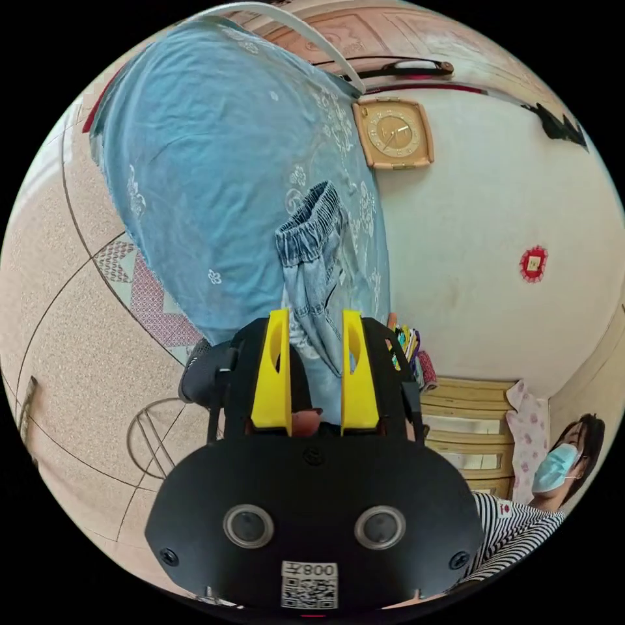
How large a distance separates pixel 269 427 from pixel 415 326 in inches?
65.12

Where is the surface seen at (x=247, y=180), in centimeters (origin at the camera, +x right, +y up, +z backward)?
(-8.5, 17.2, -17.9)

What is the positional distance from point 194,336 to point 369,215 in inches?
35.13

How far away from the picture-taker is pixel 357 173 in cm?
54.7

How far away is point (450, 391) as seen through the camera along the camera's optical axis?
1.584m

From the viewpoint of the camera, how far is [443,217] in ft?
2.603

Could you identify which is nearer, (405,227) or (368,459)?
(368,459)

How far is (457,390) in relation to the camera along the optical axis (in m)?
1.553

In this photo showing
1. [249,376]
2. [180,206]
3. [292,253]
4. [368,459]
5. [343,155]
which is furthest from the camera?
[343,155]

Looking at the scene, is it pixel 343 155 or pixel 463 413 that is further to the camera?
pixel 463 413

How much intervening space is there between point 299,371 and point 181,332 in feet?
1.909

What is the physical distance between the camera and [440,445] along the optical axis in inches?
51.82

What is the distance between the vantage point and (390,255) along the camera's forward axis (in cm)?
112.5

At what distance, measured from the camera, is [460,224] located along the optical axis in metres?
0.768

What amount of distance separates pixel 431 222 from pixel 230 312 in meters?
1.139

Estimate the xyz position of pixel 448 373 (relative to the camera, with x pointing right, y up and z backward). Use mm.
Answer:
(1508, -618, -1695)

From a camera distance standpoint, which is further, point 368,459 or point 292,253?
point 292,253

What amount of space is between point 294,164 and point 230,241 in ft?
0.638

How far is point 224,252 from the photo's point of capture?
0.655ft

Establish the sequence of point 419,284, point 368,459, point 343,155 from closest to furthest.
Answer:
point 368,459 < point 343,155 < point 419,284

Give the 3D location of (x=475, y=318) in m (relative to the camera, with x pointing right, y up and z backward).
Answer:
(1.267, 0.001, -1.113)

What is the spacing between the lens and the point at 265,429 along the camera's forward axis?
0.061 metres

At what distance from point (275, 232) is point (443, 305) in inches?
55.40
